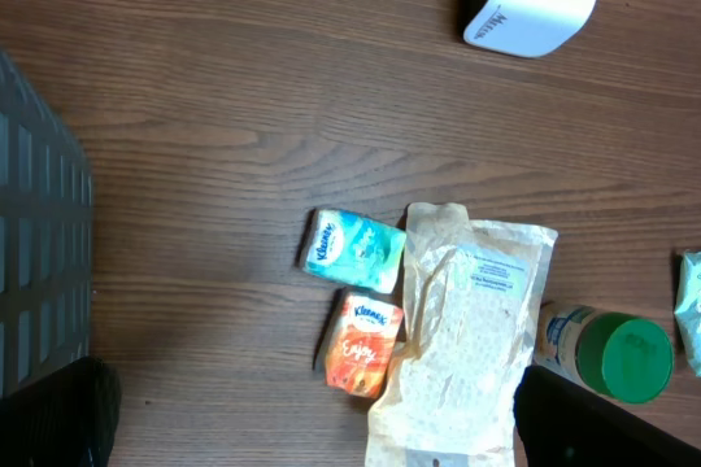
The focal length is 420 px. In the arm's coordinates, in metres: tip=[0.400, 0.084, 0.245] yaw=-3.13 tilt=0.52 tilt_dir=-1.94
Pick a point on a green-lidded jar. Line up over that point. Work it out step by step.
Green-lidded jar: pixel (604, 348)
Going straight down, the gripper lands at: (247, 281)
Gap right in the image ≈ 0.259 m
Gap up in the image ≈ -0.046 m
Image right, in the arm's axes = (cos(yaw), sin(yaw)) = (cos(-3.13), sin(-3.13)) = (-1.000, -0.012)
Image up, in the arm's axes = (-sin(yaw), cos(yaw)) = (0.012, -1.000)
Move = gap right × image right + gap up × image up = 0.259 × (-1.000, -0.012) + (-0.046) × (0.012, -1.000) = (-0.260, 0.043) m
Target = tip + move = (0.400, 0.084) + (-0.260, 0.043) = (0.140, 0.127) m
Length of the move = √((-0.260)² + 0.043²) = 0.264 m
Lined up already (within 0.02 m)? 0.264 ≥ 0.02, so no
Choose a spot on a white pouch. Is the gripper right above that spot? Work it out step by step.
White pouch: pixel (477, 261)
Going straight down, the gripper lands at: (247, 281)
Gap right in the image ≈ 0.179 m
Gap up in the image ≈ 0.018 m
Image right, in the arm's axes = (cos(yaw), sin(yaw)) = (cos(-3.13), sin(-3.13)) = (-1.000, -0.012)
Image up, in the arm's axes = (-sin(yaw), cos(yaw)) = (0.012, -1.000)
Move = gap right × image right + gap up × image up = 0.179 × (-1.000, -0.012) + 0.018 × (0.012, -1.000) = (-0.179, -0.020) m
Target = tip + move = (0.400, 0.084) + (-0.179, -0.020) = (0.221, 0.064) m
Length of the move = √((-0.179)² + (-0.020)²) = 0.180 m
Lined up (within 0.02 m)? 0.180 ≥ 0.02, so no
